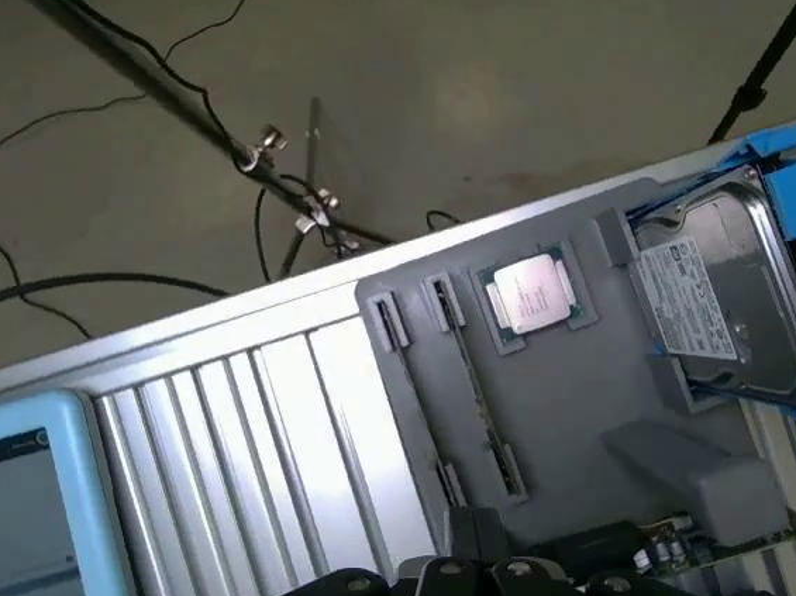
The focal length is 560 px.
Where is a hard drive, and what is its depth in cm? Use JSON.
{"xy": [713, 272], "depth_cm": 24.8}
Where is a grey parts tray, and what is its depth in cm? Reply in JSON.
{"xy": [575, 379], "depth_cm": 35.0}
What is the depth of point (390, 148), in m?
1.24
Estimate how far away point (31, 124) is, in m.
1.25
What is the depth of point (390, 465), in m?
0.36
